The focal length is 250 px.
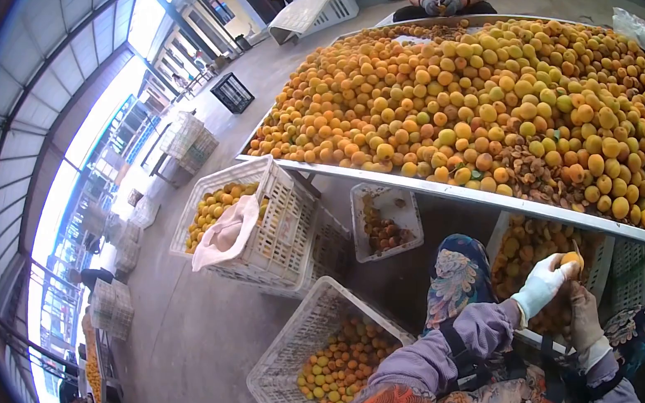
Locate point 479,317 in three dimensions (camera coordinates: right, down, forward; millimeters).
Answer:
(221, 170, 286)

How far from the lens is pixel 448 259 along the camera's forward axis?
408mm

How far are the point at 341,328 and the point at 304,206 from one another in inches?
18.97

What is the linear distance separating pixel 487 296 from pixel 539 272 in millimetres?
115

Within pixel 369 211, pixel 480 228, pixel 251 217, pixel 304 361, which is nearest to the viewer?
pixel 251 217

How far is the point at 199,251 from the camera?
61.2 centimetres

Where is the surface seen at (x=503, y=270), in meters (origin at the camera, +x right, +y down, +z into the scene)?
(0.567, 0.224, 0.635)

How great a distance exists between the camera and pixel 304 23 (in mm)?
2877

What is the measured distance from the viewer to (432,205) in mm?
849

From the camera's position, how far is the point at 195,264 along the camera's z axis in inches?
22.73

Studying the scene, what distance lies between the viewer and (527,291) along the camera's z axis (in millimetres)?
271

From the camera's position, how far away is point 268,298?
46.40 inches

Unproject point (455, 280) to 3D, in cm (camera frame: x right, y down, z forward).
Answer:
(23.2, 14.1, 38.9)

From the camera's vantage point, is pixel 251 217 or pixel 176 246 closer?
pixel 251 217

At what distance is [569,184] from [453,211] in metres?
0.471

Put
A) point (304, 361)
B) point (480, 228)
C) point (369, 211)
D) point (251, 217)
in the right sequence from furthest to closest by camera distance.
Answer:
point (369, 211), point (304, 361), point (480, 228), point (251, 217)

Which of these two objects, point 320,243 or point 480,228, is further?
point 320,243

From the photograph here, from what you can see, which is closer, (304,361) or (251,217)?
(251,217)

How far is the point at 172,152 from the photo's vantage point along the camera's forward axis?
7.936ft

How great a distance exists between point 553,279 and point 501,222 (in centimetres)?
32.8

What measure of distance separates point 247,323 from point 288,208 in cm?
76.2

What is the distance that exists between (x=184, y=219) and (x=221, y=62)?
7502 mm

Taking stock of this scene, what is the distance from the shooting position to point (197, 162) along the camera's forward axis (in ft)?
8.645
